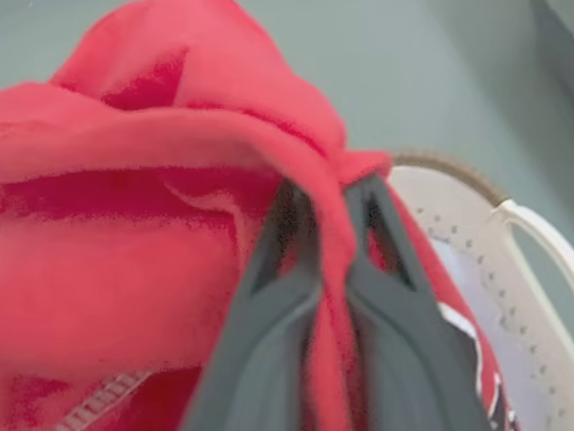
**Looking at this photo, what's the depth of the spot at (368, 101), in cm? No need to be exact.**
Roughly 62cm.

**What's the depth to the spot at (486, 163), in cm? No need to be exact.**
It's about 59cm away.

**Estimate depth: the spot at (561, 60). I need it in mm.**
Maybe 578mm.

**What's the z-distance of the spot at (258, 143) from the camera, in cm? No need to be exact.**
Close to 10cm.

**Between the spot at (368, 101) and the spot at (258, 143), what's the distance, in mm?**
The distance is about 537mm.

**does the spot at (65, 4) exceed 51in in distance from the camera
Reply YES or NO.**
NO

